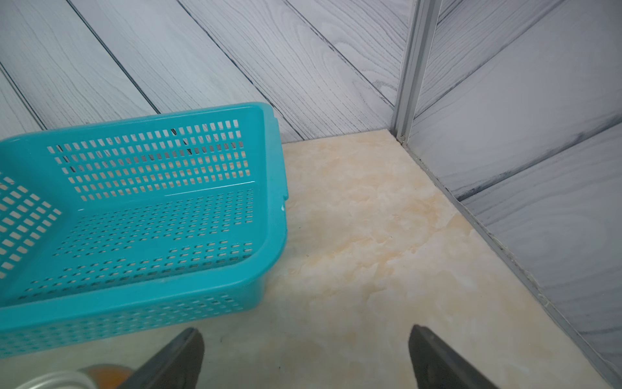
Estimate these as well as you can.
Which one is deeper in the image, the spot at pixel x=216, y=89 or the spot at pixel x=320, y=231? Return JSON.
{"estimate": "spot at pixel x=216, y=89"}
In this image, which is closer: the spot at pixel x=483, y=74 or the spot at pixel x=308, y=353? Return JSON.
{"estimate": "spot at pixel x=308, y=353"}
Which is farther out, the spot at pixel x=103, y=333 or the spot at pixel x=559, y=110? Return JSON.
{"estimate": "spot at pixel x=559, y=110"}
